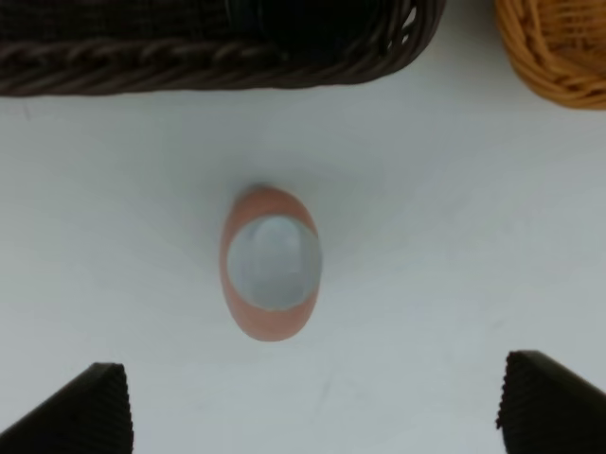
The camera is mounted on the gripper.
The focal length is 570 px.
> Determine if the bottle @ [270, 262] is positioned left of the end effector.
Yes.
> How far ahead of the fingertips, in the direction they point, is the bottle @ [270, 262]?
Roughly 4.5 cm.
